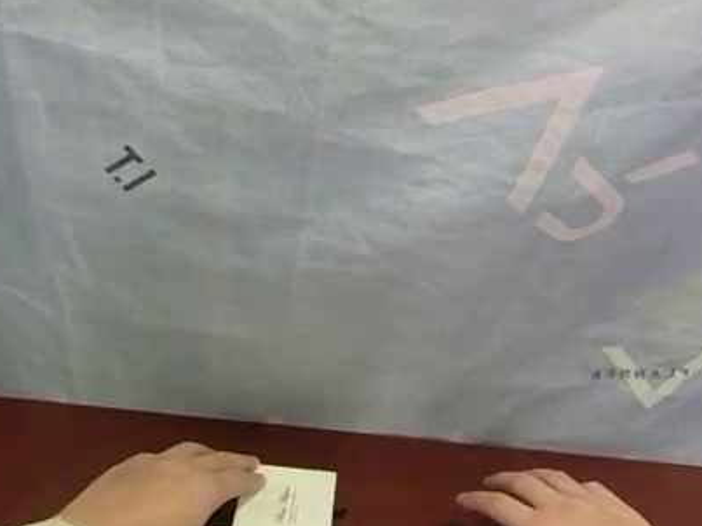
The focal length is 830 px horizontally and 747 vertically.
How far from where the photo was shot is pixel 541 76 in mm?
518

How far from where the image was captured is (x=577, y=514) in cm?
59.9

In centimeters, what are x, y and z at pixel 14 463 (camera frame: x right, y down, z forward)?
(-31.4, 20.9, 75.9)

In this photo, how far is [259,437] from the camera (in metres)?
0.779

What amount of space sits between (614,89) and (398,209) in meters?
0.164

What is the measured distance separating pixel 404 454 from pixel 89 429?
1.009ft

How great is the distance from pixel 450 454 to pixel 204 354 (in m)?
0.252

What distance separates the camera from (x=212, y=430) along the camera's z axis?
80.0 cm

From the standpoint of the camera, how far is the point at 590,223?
1.925 ft

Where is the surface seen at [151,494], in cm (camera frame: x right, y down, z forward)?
(-13.7, 17.7, 55.8)

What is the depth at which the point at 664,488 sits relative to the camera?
0.808 m

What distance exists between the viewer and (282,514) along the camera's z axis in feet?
2.148

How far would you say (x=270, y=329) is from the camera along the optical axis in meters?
0.671

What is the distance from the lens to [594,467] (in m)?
0.820

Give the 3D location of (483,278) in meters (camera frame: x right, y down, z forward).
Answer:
(0.100, 0.014, 0.627)

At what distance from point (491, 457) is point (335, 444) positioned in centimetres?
14.6
